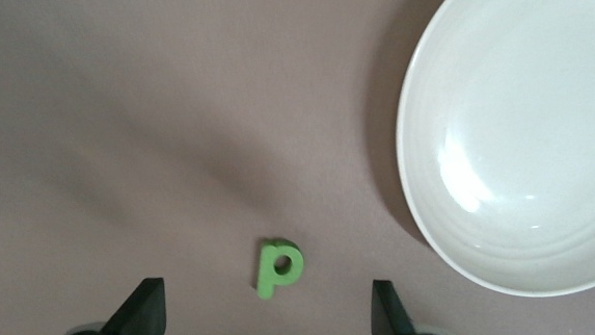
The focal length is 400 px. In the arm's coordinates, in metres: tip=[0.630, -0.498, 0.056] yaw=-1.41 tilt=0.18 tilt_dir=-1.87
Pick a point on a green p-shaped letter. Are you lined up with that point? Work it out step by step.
Green p-shaped letter: pixel (274, 272)
Where the gripper would land: (256, 247)
Error right in the image ≈ 0.009 m
Error up in the image ≈ -0.014 m
Image right, in the arm's axes = (cos(yaw), sin(yaw)) = (cos(-1.41), sin(-1.41)) = (0.160, -0.987)
Image up, in the arm's axes = (-sin(yaw), cos(yaw)) = (0.987, 0.160)
Move = error right × image right + error up × image up = 0.009 × (0.160, -0.987) + (-0.014) × (0.987, 0.160) = (-0.012, -0.011) m
New position = tip + move = (0.630, -0.498) + (-0.012, -0.011) = (0.618, -0.509) m
Length of the move = √((-0.012)² + (-0.011)²) = 0.016 m
Lined up (within 0.02 m)? 0.016 < 0.02, so yes
